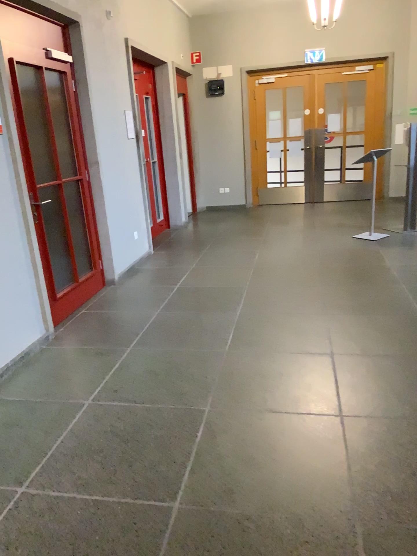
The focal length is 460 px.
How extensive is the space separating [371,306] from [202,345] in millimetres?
1443

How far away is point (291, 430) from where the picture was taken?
7.36 ft

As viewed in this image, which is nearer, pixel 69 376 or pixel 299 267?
pixel 69 376

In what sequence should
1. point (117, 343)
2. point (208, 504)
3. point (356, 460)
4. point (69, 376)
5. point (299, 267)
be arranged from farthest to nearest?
1. point (299, 267)
2. point (117, 343)
3. point (69, 376)
4. point (356, 460)
5. point (208, 504)

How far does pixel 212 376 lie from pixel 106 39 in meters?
3.60

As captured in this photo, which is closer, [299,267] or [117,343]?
[117,343]

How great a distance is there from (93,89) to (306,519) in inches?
158

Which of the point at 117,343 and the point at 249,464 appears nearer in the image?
the point at 249,464

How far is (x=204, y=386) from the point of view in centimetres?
268

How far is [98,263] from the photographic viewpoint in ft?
14.7

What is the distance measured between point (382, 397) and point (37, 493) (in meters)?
1.75

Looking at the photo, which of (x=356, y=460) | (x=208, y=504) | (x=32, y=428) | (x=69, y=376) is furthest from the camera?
(x=69, y=376)

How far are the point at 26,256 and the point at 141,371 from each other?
1.15 m

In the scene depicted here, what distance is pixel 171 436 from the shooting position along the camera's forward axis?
226 centimetres

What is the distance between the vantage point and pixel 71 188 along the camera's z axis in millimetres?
4008

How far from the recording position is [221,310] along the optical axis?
150 inches

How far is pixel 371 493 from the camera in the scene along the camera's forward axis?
183 cm

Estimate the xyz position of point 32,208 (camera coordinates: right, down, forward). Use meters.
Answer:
(-1.23, -0.44, 3.23)

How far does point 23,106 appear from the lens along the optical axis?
3.18m

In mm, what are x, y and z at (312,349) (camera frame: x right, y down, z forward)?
(694, 513, 3043)

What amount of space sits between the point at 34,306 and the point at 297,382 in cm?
188

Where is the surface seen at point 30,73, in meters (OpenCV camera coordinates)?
(-1.26, -1.41, 3.27)

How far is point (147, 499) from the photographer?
1.87 m
